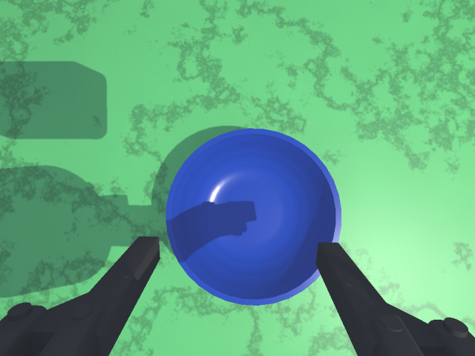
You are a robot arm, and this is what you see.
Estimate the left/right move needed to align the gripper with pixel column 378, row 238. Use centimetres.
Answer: right 8.5cm
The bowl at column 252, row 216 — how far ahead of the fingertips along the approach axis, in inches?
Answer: 2.2in
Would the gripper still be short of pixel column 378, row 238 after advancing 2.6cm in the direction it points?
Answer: yes
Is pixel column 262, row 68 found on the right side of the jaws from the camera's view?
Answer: yes
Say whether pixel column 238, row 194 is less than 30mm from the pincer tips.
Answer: no
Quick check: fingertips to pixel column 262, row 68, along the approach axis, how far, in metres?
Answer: 0.093m
